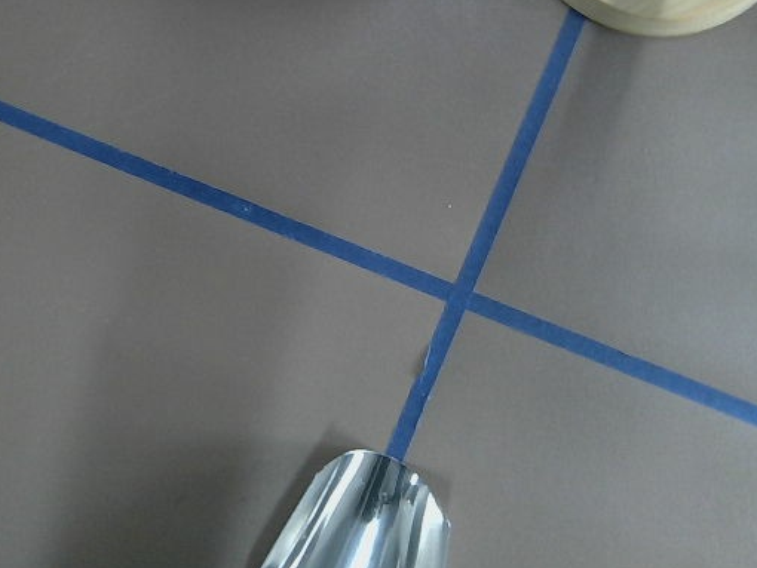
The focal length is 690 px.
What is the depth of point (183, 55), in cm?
35.3
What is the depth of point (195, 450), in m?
0.350
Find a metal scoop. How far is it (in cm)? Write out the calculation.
Pixel: (367, 533)
Edge pixels: (285, 524), (449, 524)
Size in the image = 449 - 285 = 164 px
Actual size ≈ 8.2 cm
Depth = focal length * actual size / size in the image = 690 * 8.2 / 164 = 34.5 cm
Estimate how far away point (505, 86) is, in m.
0.352
